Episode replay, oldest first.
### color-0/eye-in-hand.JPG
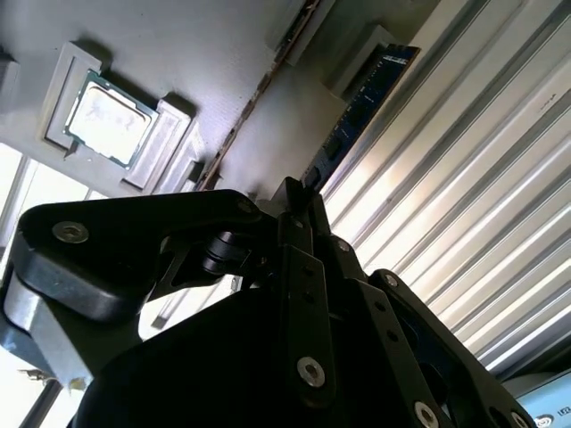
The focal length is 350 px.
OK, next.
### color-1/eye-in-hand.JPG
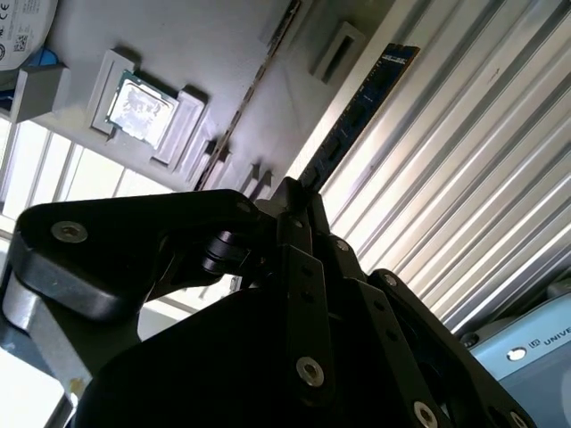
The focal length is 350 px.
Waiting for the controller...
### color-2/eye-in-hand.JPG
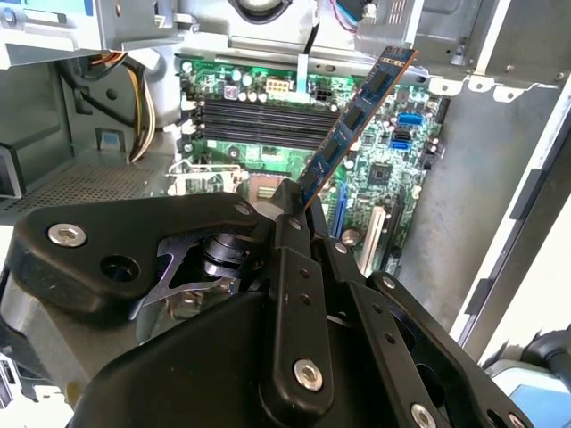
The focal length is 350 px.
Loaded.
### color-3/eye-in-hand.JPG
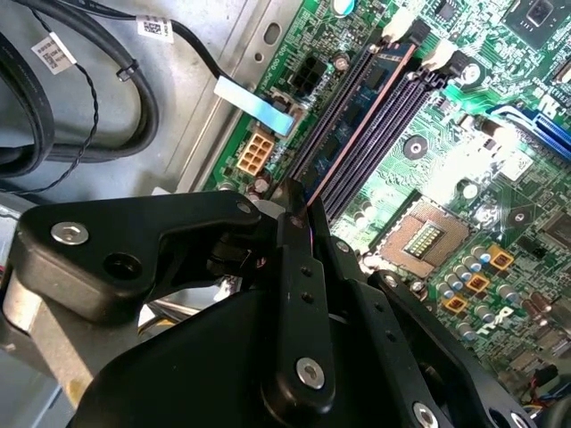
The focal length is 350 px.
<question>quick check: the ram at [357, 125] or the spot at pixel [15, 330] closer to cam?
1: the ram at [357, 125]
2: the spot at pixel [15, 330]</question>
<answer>2</answer>
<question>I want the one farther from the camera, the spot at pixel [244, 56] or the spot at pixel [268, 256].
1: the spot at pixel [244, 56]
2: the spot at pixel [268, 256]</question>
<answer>1</answer>
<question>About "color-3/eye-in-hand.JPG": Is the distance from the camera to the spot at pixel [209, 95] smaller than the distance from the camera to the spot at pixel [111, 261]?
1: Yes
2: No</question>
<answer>2</answer>
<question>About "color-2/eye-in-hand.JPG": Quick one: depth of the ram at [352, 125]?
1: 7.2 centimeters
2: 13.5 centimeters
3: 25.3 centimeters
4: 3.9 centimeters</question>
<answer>2</answer>
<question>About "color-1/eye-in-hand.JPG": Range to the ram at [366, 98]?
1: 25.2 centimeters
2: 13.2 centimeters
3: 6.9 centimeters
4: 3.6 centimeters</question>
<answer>2</answer>
